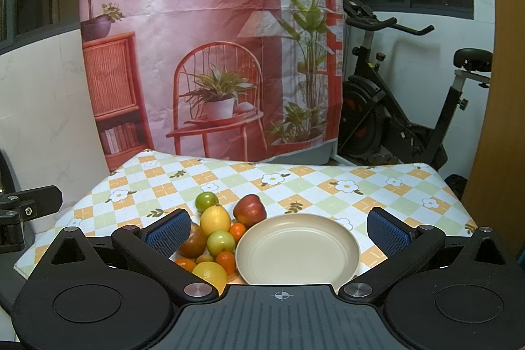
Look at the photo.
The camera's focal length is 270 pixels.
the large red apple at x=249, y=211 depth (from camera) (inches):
18.3
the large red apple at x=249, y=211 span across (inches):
2.1
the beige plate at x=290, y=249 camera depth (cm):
43.4
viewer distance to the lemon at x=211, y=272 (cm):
34.1
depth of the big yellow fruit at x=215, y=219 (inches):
17.5
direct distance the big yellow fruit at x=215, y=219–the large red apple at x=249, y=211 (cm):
6.3
